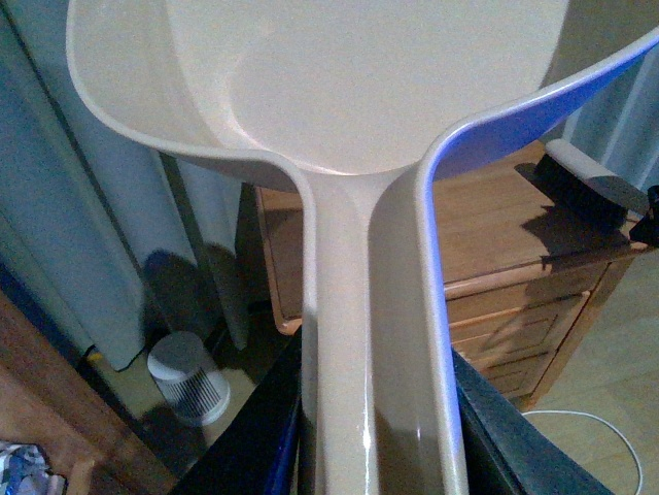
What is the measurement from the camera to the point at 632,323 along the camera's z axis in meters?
0.972

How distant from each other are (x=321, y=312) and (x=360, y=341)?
1.1cm

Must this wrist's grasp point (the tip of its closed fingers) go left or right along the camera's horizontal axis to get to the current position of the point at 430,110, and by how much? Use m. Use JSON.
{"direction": "right", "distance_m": 0.032}

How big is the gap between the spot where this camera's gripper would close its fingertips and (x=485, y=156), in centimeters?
5.9

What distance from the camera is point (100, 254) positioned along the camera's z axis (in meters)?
0.790

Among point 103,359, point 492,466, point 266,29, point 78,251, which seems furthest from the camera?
point 103,359

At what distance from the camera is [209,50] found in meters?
0.195

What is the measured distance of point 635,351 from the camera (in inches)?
36.13

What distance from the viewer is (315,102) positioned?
0.178 meters

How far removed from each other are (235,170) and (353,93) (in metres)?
0.089

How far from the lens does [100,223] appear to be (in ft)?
2.512

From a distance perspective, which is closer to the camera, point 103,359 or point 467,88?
point 467,88

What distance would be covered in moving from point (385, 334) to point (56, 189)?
29.99 inches

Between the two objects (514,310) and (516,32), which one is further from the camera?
(514,310)

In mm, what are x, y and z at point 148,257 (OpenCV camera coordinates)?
(-339, 8, 770)

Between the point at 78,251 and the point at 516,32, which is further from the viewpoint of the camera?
the point at 78,251

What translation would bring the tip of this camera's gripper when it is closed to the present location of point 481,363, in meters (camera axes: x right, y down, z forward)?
(0.230, 0.151, 0.539)

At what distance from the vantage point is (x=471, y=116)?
82mm

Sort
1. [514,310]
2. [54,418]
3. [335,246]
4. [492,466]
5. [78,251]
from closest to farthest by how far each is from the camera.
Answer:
[492,466], [335,246], [54,418], [514,310], [78,251]

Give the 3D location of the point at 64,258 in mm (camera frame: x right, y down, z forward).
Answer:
(-473, 9, 729)

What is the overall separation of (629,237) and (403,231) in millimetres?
555

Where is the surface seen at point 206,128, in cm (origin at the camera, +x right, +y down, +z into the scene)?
(-5.5, -5.6, 18.5)

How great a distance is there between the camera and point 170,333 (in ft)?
3.017

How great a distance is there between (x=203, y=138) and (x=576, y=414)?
36.74 inches

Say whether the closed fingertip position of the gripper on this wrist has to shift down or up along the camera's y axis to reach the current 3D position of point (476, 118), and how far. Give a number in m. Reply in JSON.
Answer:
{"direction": "up", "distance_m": 0.048}

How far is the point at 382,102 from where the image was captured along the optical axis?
0.559ft

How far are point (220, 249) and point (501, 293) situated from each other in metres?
0.516
